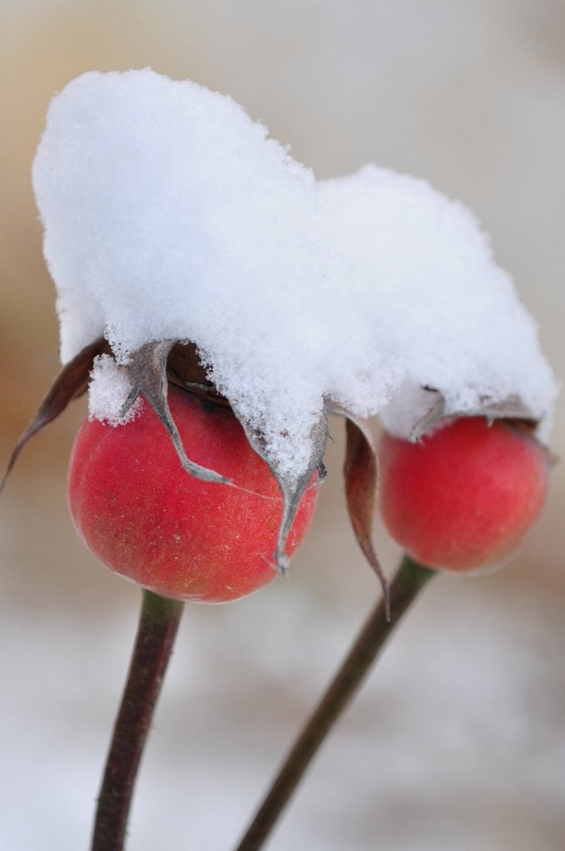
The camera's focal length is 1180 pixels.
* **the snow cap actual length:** 4.4 cm
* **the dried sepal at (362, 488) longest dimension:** 1.7 cm
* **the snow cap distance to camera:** 9.1 cm
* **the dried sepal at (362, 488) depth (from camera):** 9.7 cm
